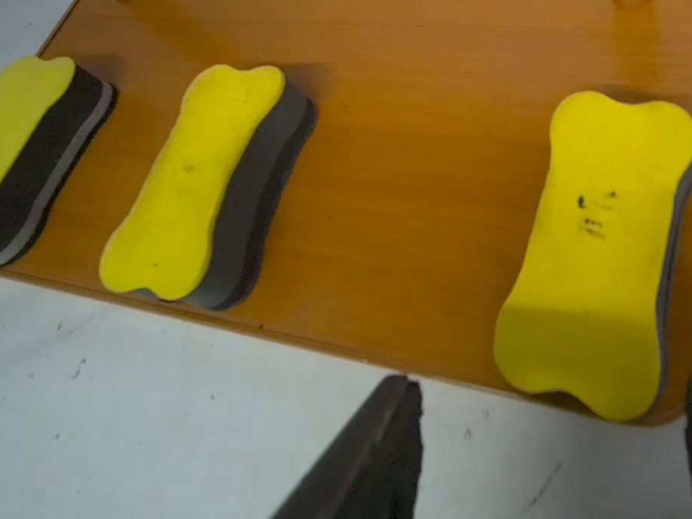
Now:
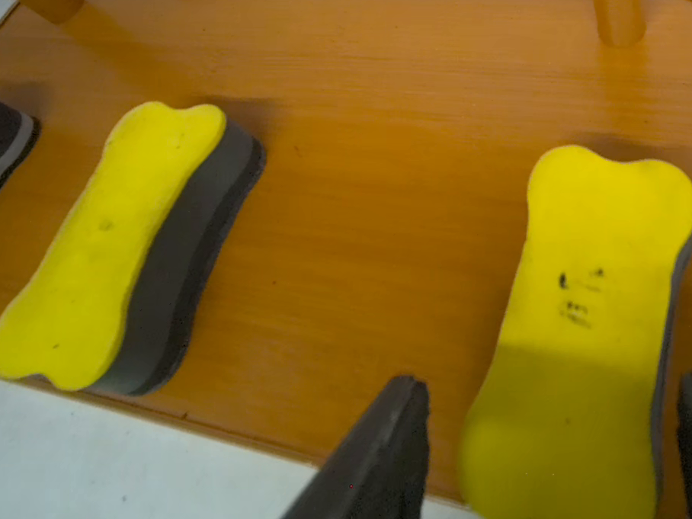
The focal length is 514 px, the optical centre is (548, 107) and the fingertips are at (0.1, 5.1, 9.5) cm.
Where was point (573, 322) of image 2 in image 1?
[590, 234]
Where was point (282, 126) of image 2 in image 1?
[330, 87]
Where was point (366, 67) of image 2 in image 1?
[402, 33]
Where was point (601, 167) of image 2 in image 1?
[614, 108]
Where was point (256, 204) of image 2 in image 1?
[311, 153]
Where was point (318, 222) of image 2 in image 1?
[366, 166]
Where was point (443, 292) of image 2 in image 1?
[478, 222]
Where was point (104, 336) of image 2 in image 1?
[195, 256]
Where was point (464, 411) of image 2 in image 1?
[496, 312]
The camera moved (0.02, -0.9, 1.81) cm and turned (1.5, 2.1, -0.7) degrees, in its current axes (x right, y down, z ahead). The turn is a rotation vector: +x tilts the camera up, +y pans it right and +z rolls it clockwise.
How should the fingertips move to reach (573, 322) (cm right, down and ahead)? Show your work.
Match in image 1: (590, 234)
Lens distortion: small
Corrected for the turn = (590, 234) rotated by (-1.5, -2.1, 0.7) degrees = (570, 248)
Shift in y = 248 - 322 = -74 px
Pixels from centre = 248 - 107 = 141 px
Depth = (focal length * move down - pixels from centre * move ahead) / shift = (514 * (-0.9) - 141 * 1.81) / (-74) = (-462.6 - 255.21) / (-74) = -717.81 / (-74) = 9.7 cm
Right of the camera: about 0.5 cm
Down from the camera: about 3.8 cm
From the fingertips = (right, down, depth) - fingertips = (0.5, 3.8, 9.7) - (0.1, 5.1, 9.5) = (0.4, -1.3, 0.2) cm
Between the fingers? maybe
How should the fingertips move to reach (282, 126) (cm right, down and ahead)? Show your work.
Match in image 1: (330, 87)
Lens distortion: small, but non-square pixels can throw off triangulation
Depth by eye: about 16.8 cm
Right of the camera = (x - centre x) * depth / focal length = (282 - 548) * 16.8 / 514 = -8.7 cm
Down from the camera = (y - centre y) * depth / focal length = (126 - 107) * 16.8 / 514 = 0.6 cm
From the fingertips = (right, down, depth) - fingertips = (-8.7, 0.6, 16.8) - (0.1, 5.1, 9.5) = (-8.8, -4.5, 7.3) cm
Between the fingers? no
